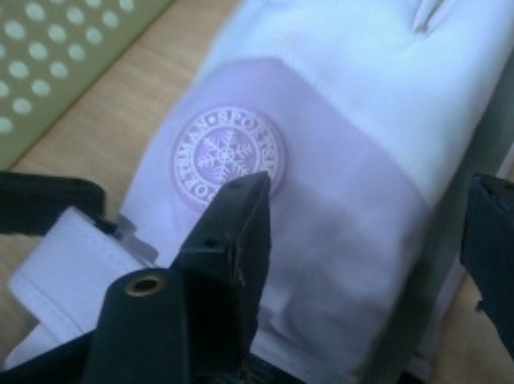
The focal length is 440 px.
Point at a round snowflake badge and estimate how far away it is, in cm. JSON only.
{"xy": [228, 157], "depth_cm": 9.9}
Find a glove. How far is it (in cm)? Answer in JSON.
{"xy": [352, 76], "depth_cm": 10.5}
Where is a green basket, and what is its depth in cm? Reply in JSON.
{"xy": [7, 37], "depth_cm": 23.7}
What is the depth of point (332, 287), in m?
0.092
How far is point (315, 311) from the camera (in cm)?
9.0
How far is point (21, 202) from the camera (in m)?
0.160
